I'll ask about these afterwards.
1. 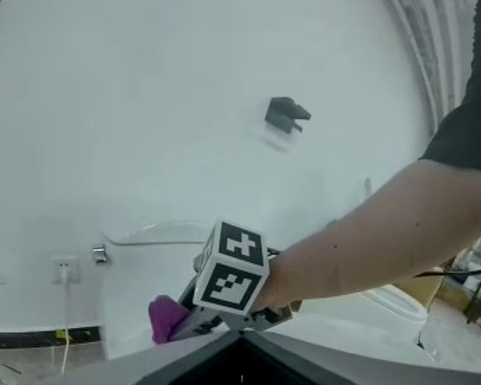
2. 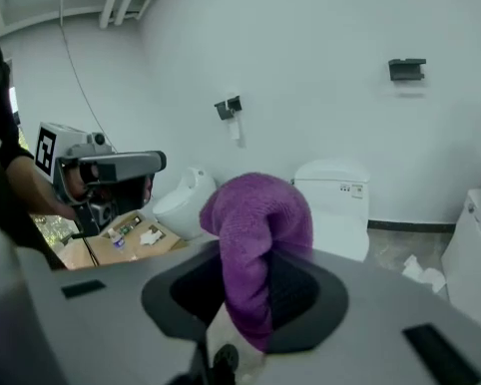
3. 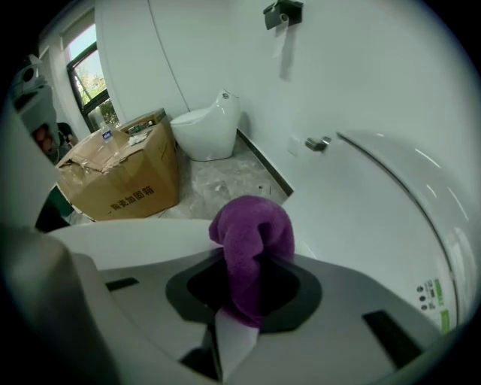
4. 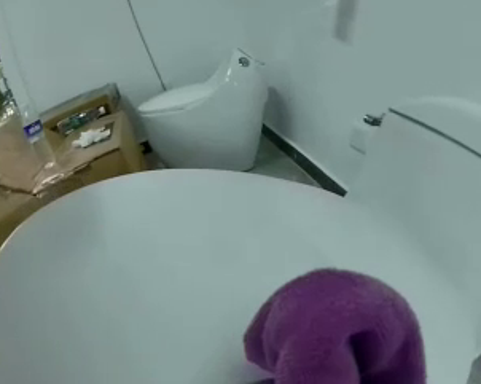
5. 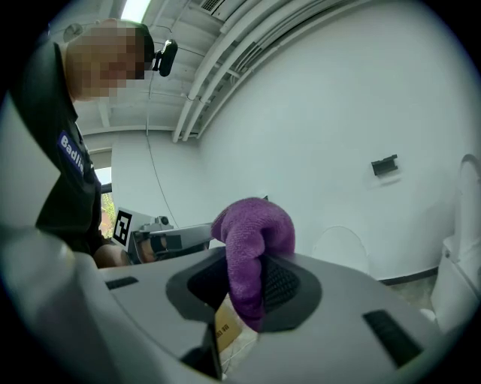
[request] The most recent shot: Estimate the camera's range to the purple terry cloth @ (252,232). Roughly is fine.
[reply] The camera depth at the purple terry cloth @ (252,232) is 8 cm.
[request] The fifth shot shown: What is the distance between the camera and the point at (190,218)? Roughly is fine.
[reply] From where the picture was taken, the point at (190,218) is about 168 cm away.
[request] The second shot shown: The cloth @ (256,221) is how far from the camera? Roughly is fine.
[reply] The cloth @ (256,221) lies at roughly 8 cm from the camera.
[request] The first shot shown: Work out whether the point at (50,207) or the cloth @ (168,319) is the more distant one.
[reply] Seen from the camera, of the point at (50,207) and the cloth @ (168,319) the further one is the point at (50,207).
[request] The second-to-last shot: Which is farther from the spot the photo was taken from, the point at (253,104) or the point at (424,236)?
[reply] In terms of distance to the camera, between the point at (253,104) and the point at (424,236) the larger belongs to the point at (253,104).
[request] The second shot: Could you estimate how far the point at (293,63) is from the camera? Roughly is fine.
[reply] From the lens, the point at (293,63) is about 64 cm away.
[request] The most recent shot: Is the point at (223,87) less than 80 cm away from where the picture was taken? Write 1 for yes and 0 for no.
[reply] 0
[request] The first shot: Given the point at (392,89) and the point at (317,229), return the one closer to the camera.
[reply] Comparing the point at (392,89) with the point at (317,229), the nearer to the camera is the point at (317,229).
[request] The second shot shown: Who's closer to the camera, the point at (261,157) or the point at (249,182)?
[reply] Between the point at (261,157) and the point at (249,182), the lens is nearest to the point at (249,182).
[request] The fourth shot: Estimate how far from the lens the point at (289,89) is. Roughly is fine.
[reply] The distance from the camera to the point at (289,89) is 131 cm.
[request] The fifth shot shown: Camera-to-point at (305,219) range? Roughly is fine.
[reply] The depth of the point at (305,219) is 94 cm.
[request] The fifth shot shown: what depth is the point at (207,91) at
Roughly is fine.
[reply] The point at (207,91) is at a depth of 108 cm.
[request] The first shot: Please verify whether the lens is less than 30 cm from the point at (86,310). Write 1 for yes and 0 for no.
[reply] 0
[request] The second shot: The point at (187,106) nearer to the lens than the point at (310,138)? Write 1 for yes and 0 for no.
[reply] 0
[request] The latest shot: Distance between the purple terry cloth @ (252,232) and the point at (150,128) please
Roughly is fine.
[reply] A straight line from the purple terry cloth @ (252,232) to the point at (150,128) would be 231 cm long.
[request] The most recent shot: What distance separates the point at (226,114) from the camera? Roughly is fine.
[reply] From the look of it, the point at (226,114) is 142 cm from the camera.
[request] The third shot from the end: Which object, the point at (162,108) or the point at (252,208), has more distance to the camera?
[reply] Of the pair the point at (162,108) and the point at (252,208), the one farther out is the point at (162,108).
